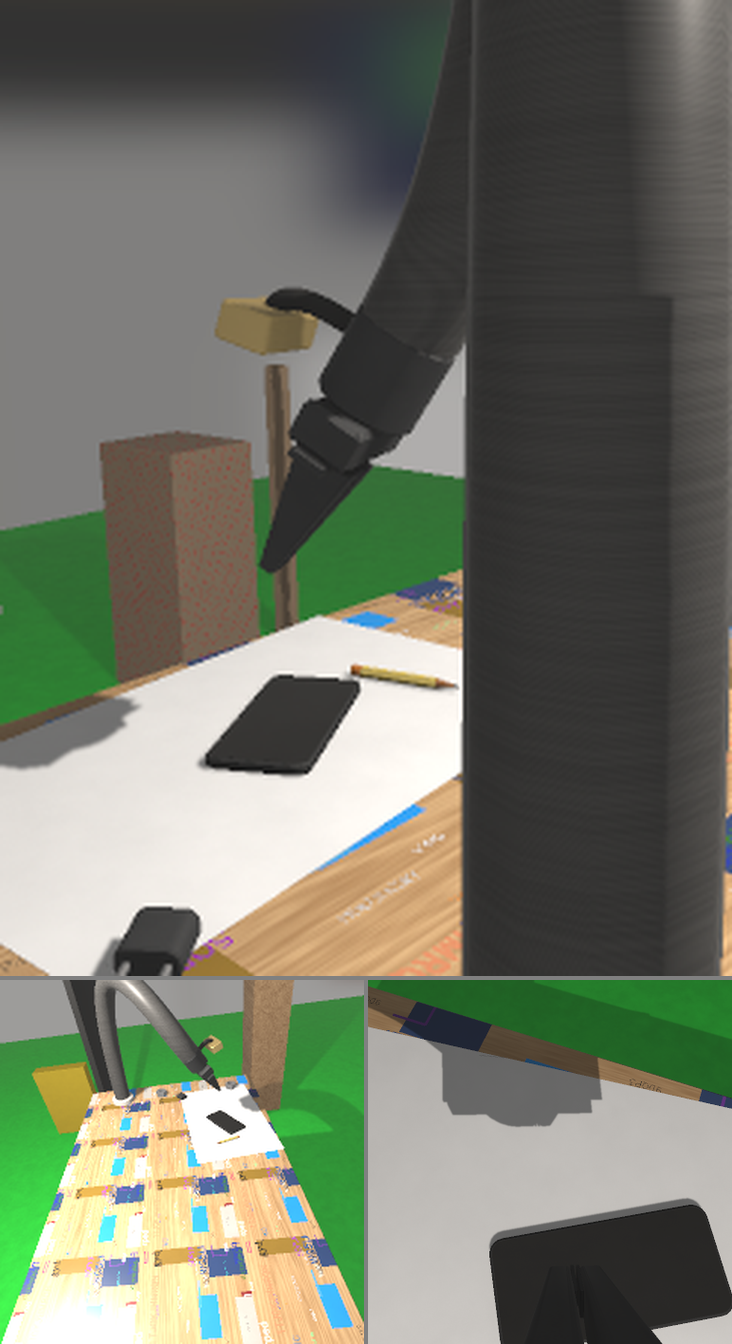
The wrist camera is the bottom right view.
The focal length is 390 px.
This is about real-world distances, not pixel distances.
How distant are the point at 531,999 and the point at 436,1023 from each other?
4.208 ft

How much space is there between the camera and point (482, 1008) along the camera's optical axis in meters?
1.481

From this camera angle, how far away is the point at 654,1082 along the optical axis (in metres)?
0.299

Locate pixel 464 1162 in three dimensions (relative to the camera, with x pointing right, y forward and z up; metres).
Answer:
(-0.062, 0.278, 0.000)

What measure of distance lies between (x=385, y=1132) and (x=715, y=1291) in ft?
0.822

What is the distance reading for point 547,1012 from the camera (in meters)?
1.473

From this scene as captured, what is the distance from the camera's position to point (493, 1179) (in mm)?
274

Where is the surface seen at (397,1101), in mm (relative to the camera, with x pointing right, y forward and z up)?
(-116, 294, 46)

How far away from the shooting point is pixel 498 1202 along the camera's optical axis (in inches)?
10.57

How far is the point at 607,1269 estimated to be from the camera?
0.806ft

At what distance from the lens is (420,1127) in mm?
287

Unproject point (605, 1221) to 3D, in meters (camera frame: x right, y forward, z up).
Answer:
(0.037, 0.256, -0.039)

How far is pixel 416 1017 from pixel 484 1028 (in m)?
0.058

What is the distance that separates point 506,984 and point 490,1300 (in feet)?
4.909

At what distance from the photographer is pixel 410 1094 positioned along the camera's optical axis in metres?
0.297

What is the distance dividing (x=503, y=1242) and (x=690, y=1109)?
0.554 feet

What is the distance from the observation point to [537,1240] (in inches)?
9.91
